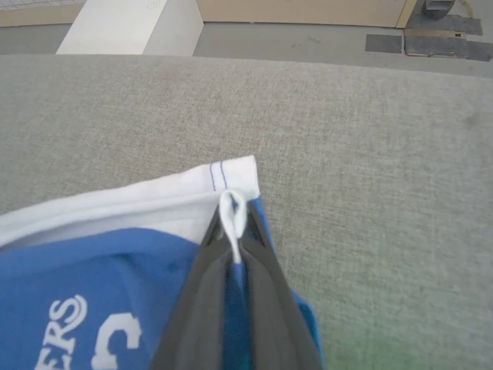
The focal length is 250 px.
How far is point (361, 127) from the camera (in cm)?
11.2
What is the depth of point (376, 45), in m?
0.540
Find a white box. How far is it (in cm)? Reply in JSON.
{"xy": [134, 25], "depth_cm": 48.8}
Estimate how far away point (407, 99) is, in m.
0.116
